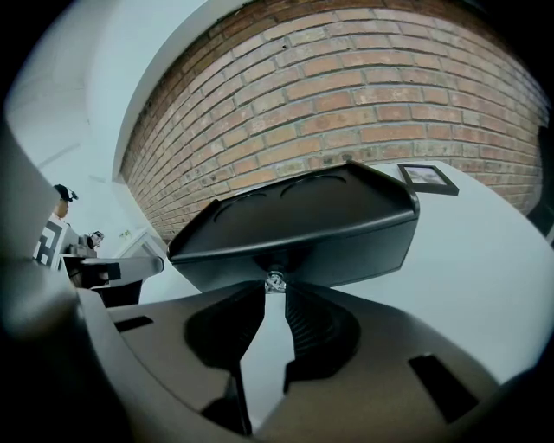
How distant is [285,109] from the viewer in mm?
333

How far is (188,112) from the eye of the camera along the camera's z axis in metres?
0.399

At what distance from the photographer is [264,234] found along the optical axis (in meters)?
0.114

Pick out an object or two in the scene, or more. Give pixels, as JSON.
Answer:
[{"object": "small shiny drawer knob", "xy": [275, 281]}]

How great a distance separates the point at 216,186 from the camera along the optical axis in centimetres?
58.4

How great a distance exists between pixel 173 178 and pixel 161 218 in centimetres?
64.5

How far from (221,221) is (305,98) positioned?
0.415 metres

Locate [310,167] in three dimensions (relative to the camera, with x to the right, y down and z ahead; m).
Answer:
(0.106, -0.174, 0.419)

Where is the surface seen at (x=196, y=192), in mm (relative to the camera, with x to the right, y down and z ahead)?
(-465, -146, 652)

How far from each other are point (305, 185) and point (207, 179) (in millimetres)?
590

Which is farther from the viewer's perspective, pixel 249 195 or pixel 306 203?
pixel 249 195

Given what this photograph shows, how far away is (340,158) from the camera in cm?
37.3

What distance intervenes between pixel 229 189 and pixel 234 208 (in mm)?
454

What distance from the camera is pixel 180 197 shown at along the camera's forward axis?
72.0cm

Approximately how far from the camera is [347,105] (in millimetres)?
276

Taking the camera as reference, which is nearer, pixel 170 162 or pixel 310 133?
pixel 310 133

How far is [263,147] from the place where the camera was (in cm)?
42.5

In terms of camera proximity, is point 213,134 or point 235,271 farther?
point 213,134
